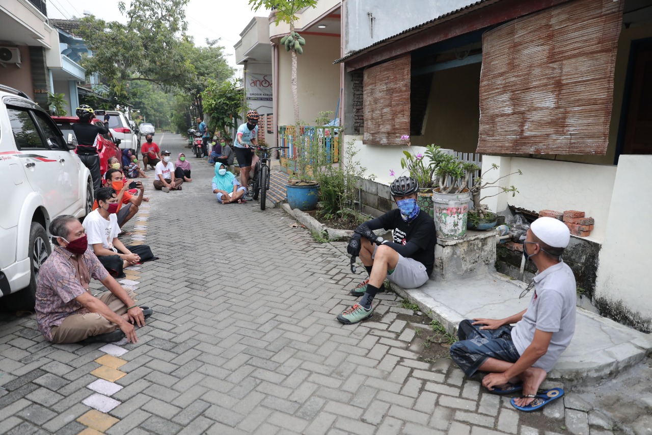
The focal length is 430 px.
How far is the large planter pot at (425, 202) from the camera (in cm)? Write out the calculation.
Endpoints: (431, 188), (431, 217)
Actual size ≈ 33.5 cm
Apparent size = 217 − 188 = 29 px
Depth = focal length × actual size / apparent size = 430 × 33.5 / 29 = 496.7 cm
